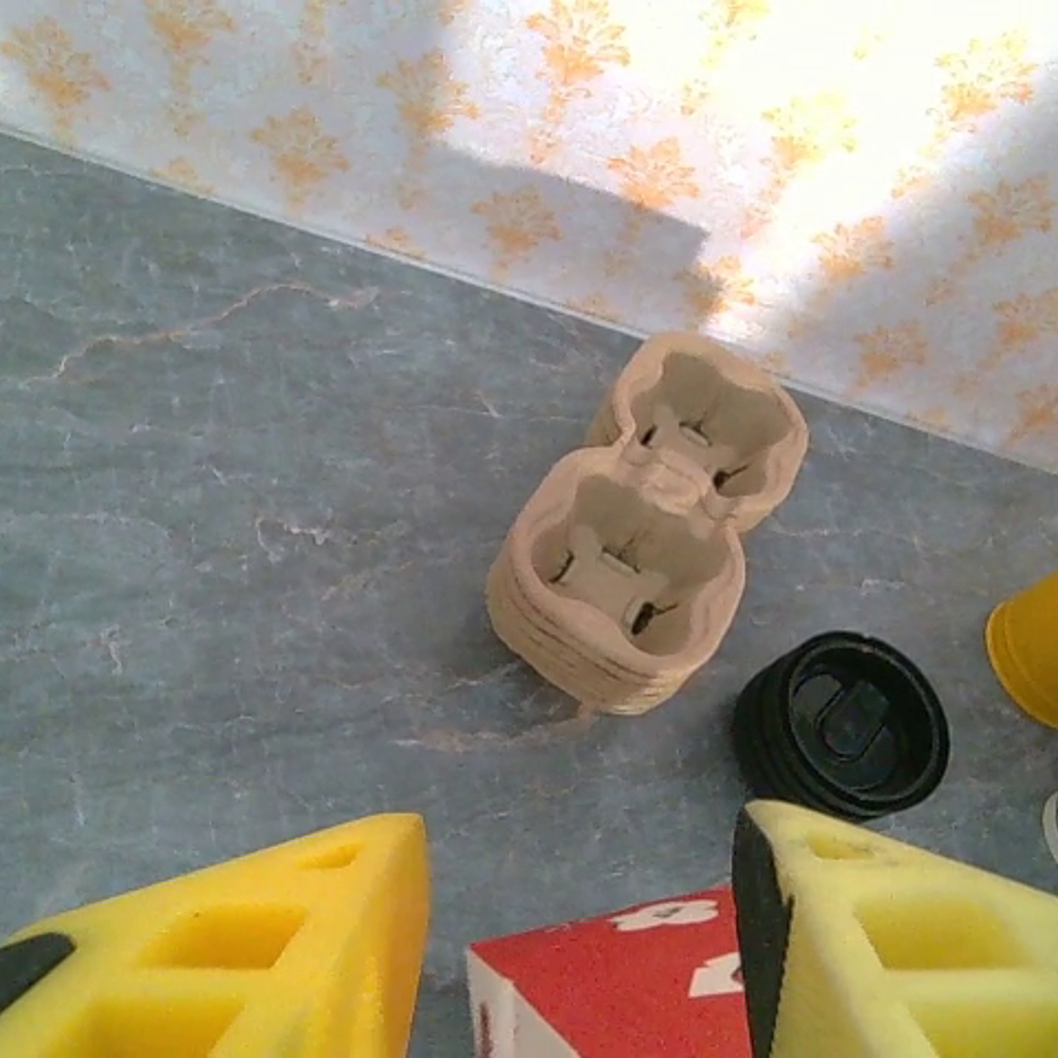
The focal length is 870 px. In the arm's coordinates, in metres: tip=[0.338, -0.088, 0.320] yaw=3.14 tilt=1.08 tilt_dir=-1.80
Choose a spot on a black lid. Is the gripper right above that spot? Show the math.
Black lid: at (838, 726)
Spot straight below the gripper: (294, 1028)
Error right in the picture: about 0.235 m
Error up in the picture: about 0.132 m
Picture right, in the arm's axes = (cos(yaw), sin(yaw)) = (cos(3.14), sin(3.14)) = (-1.000, 0.002)
Picture up, in the arm's axes = (-sin(yaw), cos(yaw)) = (-0.002, -1.000)
Move = error right * picture right + error up * picture up = 0.235 * (-1.000, 0.002) + 0.132 * (-0.002, -1.000) = (-0.235, -0.132) m
Target = tip + move = (0.338, -0.088) + (-0.235, -0.132) = (0.103, -0.220) m
Distance to move = sqrt((-0.235)^2 + (-0.132)^2) = 0.270 m
Lined up (within 0.02 m)? 0.270 >= 0.02, so no
